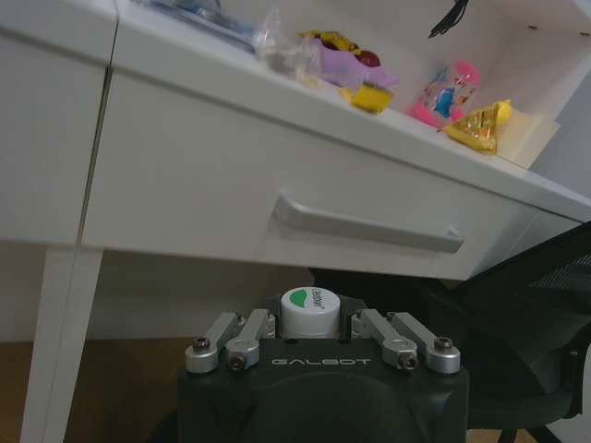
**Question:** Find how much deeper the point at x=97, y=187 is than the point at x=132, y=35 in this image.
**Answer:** 40 mm

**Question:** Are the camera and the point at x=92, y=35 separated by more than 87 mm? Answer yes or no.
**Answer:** yes

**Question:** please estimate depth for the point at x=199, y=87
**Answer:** 226 mm

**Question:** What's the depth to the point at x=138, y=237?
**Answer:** 270 mm

